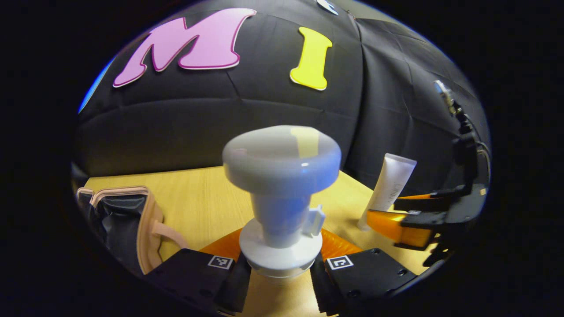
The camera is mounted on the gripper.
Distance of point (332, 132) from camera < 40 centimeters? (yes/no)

No.

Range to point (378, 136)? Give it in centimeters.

53.9 centimeters.

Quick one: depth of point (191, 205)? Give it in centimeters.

24.9 centimeters.

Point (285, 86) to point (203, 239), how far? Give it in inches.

17.9 inches.

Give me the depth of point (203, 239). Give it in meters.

0.179 meters.

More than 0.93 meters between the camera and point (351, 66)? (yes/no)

No.

